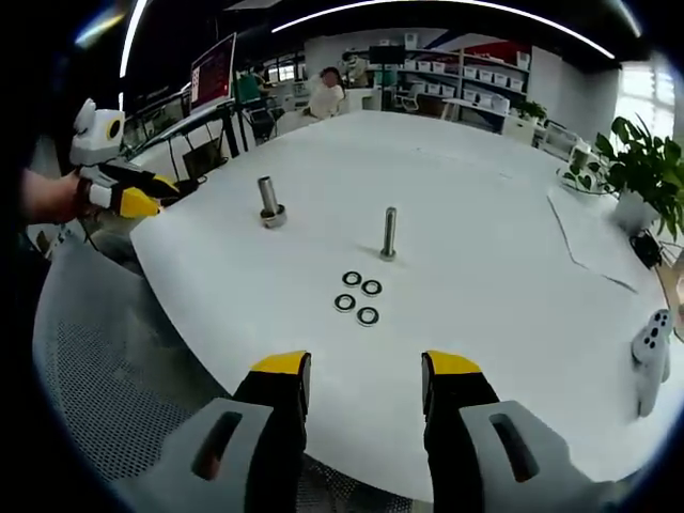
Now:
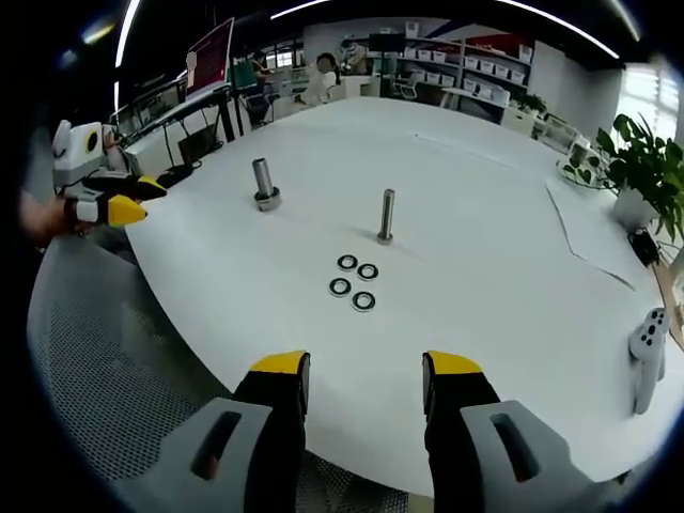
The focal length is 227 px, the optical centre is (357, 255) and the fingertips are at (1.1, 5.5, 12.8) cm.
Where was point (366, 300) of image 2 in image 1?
[370, 315]
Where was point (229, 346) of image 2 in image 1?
[233, 354]
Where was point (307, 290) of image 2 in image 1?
[312, 305]
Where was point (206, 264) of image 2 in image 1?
[213, 279]
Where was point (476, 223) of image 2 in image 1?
[477, 236]
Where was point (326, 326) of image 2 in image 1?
[331, 340]
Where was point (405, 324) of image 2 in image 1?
[407, 337]
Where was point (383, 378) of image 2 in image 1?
[384, 387]
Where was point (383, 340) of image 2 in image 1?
[386, 352]
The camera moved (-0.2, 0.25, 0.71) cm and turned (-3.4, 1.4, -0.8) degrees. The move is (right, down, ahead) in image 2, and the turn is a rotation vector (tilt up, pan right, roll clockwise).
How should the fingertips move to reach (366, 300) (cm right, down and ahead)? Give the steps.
Same point in image 1: (370, 315)
Lens distortion: small
Without the rotation = (370, 315) rotated by (3.4, -1.4, 0.8) degrees = (364, 301)
Disparity in x = 364 - 366 = -2 px, too small to triangulate
Estimated depth ~ 19.0 cm
Right of the camera = (x - centre x) * depth / focal length = (366 - 357) * 19.0 / 227 = 0.8 cm
Down from the camera = (y - centre y) * depth / focal length = (300 - 255) * 19.0 / 227 = 3.8 cm
Offset = (right, down, depth) - fingertips = (0.8, 3.8, 19.0) - (1.1, 5.5, 12.8) = (-0.3, -1.7, 6.2) cm
Is that point where the fingertips would close? no
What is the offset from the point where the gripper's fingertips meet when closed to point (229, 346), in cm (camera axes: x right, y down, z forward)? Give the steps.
Same point in image 1: (233, 354)
Lens distortion: too large to triangulate
Estimated depth ~ 15.7 cm
Right of the camera ~ -10.8 cm
Down from the camera ~ 7.7 cm
Offset = (right, down, depth) - fingertips = (-10.8, 7.7, 15.7) - (1.1, 5.5, 12.8) = (-11.9, 2.2, 2.9) cm
Is that point where the fingertips would close? no
